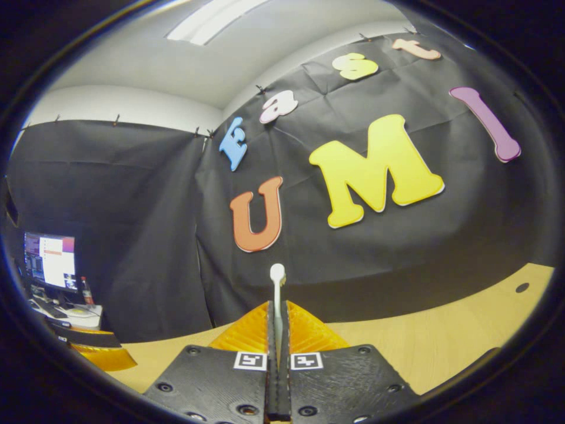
i need the depth for the point at <211, 117>
(A) 28.7 centimeters
(B) 103.4 centimeters
(C) 196.3 centimeters
(D) 54.5 centimeters
-> C
Compute the depth of the point at <384, 227> in camera coordinates.
(A) 42.1 centimeters
(B) 23.7 centimeters
(C) 13.3 centimeters
(D) 75.0 centimeters
-> A
Distance of the point at <206, 322> from the lens?
(A) 895.7 centimeters
(B) 84.6 centimeters
(C) 185.7 centimeters
(D) 407.9 centimeters
-> B
At what distance from the camera does the point at <160, 169> appear?
(A) 101.9 centimeters
(B) 61.7 centimeters
(C) 168.4 centimeters
(D) 278.1 centimeters
-> A
